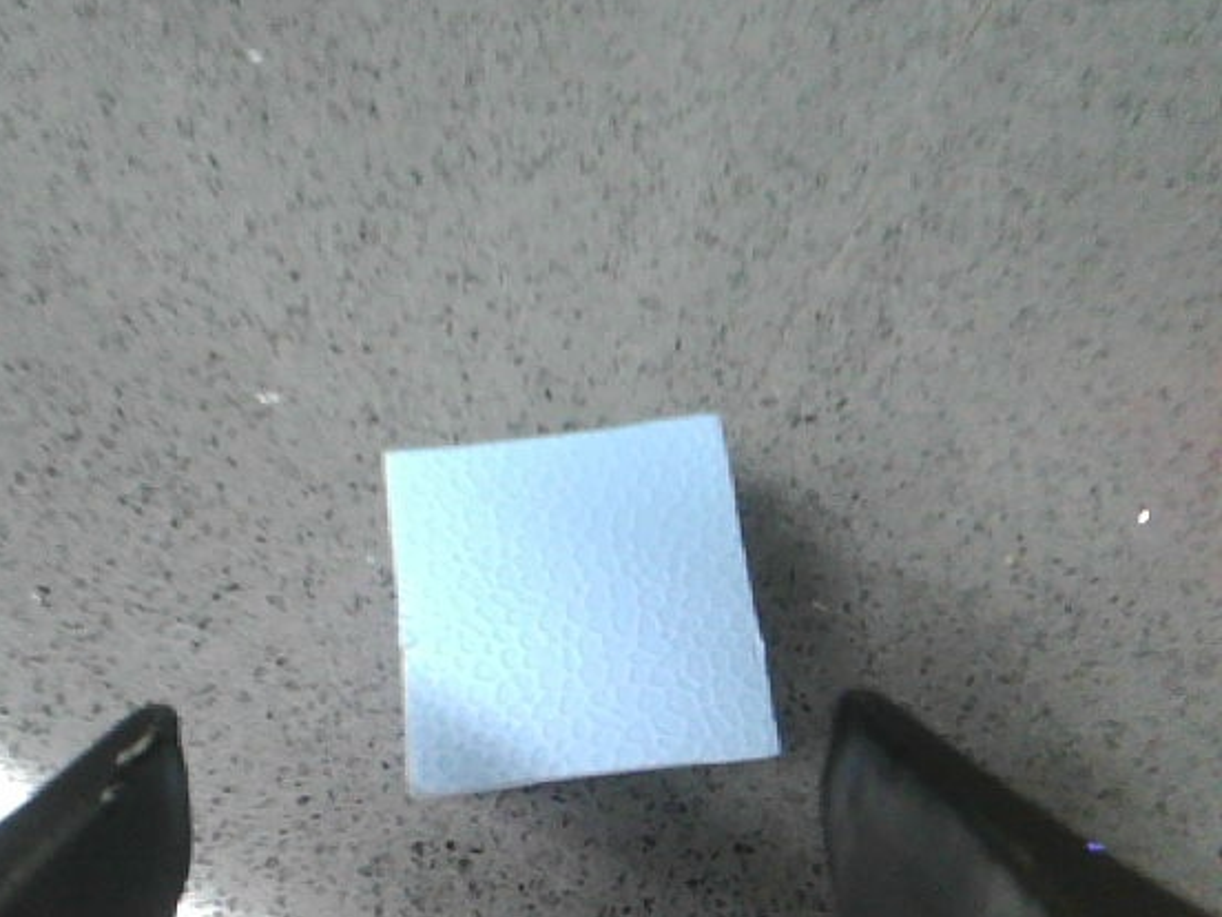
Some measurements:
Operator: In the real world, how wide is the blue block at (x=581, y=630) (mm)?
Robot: 59
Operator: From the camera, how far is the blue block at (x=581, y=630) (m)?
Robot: 0.182
